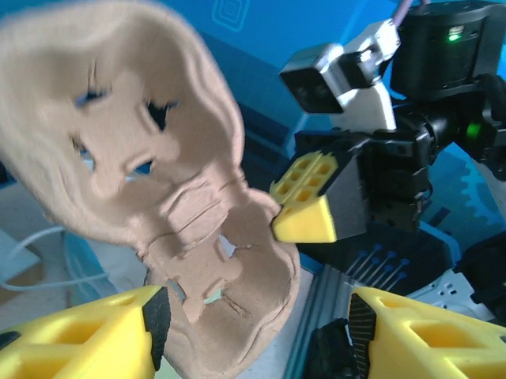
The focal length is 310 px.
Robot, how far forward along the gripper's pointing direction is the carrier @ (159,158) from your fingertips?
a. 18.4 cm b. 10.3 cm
b

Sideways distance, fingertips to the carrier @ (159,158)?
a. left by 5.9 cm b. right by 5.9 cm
a

